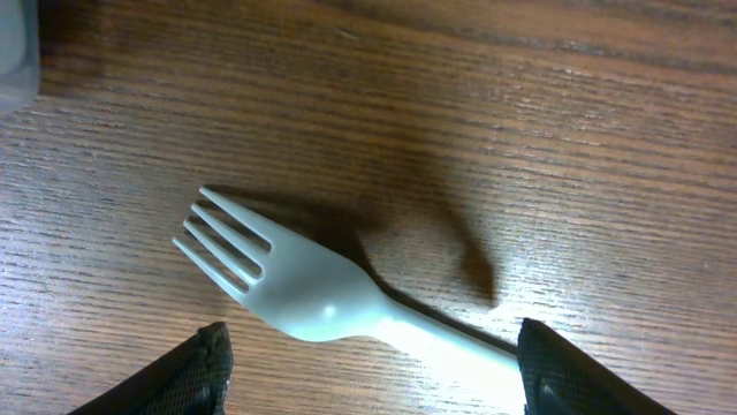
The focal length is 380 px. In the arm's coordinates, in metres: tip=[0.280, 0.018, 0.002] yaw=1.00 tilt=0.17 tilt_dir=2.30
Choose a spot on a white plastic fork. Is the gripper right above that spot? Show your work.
White plastic fork: at (316, 297)
Going straight down, the gripper lands at: (363, 331)
Gap right in the image ~ -0.012 m
Gap up in the image ~ 0.011 m
Image right, in the arm's axes = (cos(yaw), sin(yaw)) = (cos(1.00), sin(1.00)) = (0.540, 0.841)
Image up, in the arm's axes = (-sin(yaw), cos(yaw)) = (-0.841, 0.540)
Move = gap right * image right + gap up * image up = -0.012 * (0.540, 0.841) + 0.011 * (-0.841, 0.540) = (-0.016, -0.004) m
Target = tip + move = (0.280, 0.018) + (-0.016, -0.004) = (0.264, 0.014) m
Distance to move = sqrt((-0.016)**2 + (-0.004)**2) = 0.016 m
Lined up (within 0.02 m)? 0.016 < 0.02, so yes
